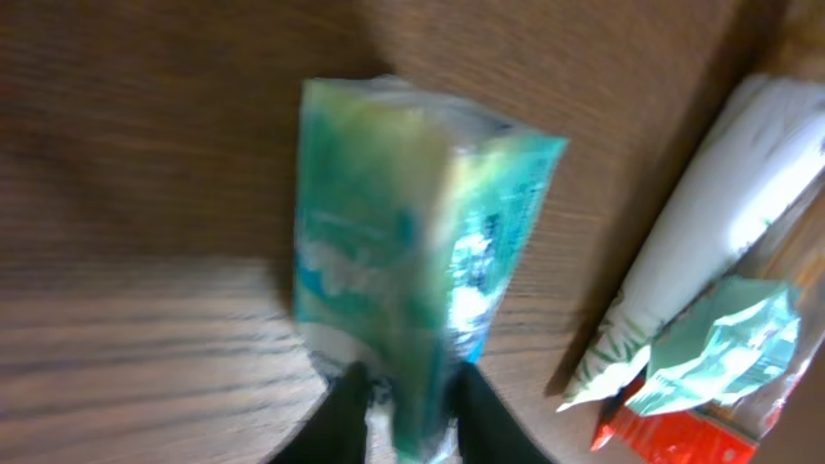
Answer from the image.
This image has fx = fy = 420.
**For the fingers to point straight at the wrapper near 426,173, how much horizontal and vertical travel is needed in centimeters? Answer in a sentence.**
The end effector points straight at the wrapper near 426,173 after shifting 0.3 cm to the right and 5.1 cm up.

